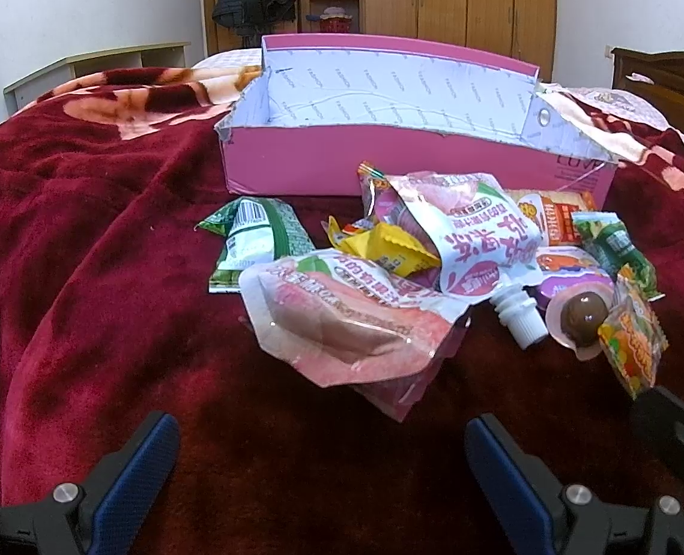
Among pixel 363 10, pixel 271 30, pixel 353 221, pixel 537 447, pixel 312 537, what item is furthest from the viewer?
pixel 271 30

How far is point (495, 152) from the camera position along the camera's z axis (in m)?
0.201

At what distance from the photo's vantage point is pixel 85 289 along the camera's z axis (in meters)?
0.153

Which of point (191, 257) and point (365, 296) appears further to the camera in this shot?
point (191, 257)

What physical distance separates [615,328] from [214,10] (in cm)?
363.9

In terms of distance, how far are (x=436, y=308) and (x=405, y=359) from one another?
0.098 ft

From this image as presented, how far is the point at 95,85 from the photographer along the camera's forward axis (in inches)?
14.66

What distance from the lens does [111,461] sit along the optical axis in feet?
0.235

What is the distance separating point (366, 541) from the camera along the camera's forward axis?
85mm

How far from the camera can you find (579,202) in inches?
8.08

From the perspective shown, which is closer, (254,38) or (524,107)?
(524,107)

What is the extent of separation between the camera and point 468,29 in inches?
89.61

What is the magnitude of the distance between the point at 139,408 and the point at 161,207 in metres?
0.141

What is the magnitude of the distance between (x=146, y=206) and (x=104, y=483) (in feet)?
0.597

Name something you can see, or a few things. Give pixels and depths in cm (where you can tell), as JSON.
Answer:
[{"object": "yellow packet", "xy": [390, 254], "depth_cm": 15.0}, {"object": "open pink box", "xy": [396, 167]}, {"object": "green packet", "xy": [257, 239], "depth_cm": 17.0}, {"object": "pink sealed pack", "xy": [348, 323], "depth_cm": 10.5}, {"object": "dark red blanket", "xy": [65, 275]}, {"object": "spouted pouch", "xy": [480, 251], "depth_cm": 15.0}]

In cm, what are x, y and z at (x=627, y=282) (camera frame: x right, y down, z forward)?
(13.7, -0.1, 13.7)

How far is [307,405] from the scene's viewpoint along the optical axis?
11.8cm

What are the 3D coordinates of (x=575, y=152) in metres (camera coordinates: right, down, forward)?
(0.207, -0.115, 0.266)
